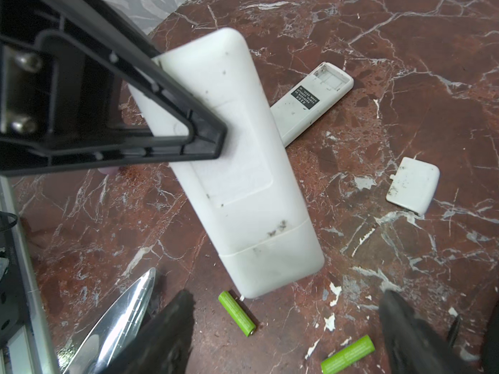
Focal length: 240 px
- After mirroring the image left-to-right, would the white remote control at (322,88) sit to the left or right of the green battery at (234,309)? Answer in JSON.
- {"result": "left"}
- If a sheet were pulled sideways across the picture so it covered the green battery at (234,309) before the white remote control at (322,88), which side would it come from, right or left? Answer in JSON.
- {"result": "left"}
